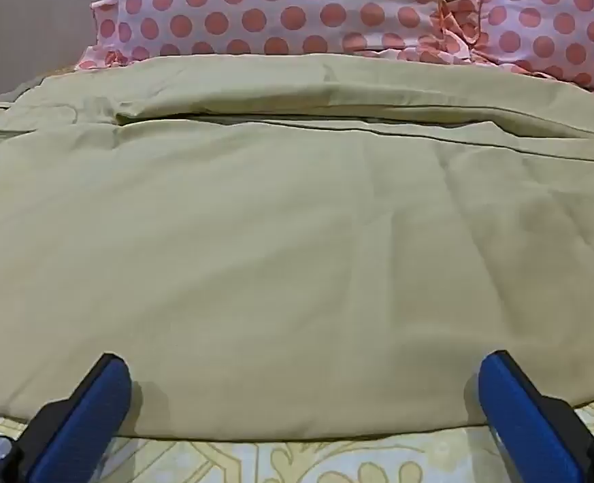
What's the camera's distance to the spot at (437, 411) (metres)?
It's 0.104 metres away.

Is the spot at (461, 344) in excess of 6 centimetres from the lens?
yes

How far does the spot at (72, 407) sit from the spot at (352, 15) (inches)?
Straight line: 18.3 inches.

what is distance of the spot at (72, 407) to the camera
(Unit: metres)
That's 0.081 metres.

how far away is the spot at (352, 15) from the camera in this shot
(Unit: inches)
Approximately 16.6 inches.

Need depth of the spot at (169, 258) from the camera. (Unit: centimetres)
About 15.8 centimetres from the camera.

